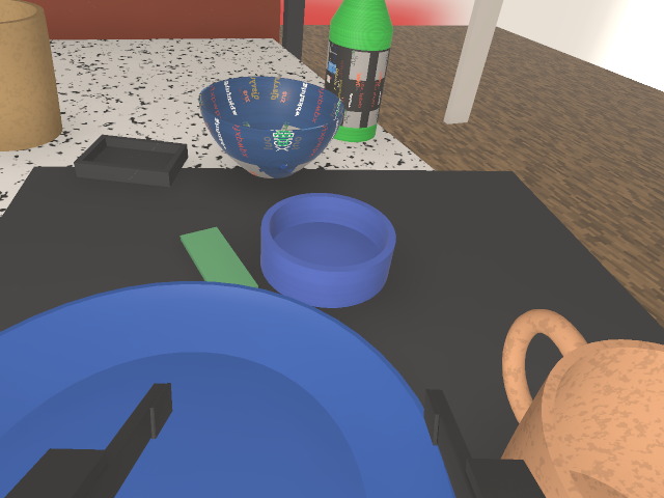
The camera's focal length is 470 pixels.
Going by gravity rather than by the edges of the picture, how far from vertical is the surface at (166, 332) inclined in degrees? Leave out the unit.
57
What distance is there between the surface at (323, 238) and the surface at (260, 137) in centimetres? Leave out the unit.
8
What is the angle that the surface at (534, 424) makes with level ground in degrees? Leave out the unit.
90
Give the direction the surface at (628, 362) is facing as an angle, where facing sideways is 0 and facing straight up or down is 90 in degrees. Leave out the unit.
0
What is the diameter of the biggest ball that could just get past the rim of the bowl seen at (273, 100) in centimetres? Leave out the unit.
11
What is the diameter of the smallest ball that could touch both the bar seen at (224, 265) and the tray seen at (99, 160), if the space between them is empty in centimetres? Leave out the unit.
7
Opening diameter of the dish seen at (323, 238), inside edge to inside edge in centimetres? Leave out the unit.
7
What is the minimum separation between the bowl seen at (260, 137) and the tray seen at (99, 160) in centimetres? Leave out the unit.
3
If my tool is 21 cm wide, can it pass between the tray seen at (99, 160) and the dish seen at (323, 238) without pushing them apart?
No
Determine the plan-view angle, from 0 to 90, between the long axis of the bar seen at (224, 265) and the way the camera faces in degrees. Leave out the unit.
37
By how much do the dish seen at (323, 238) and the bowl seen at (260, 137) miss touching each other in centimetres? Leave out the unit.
4
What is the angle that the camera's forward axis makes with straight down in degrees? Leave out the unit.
53
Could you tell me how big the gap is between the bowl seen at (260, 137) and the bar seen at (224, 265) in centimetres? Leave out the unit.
6
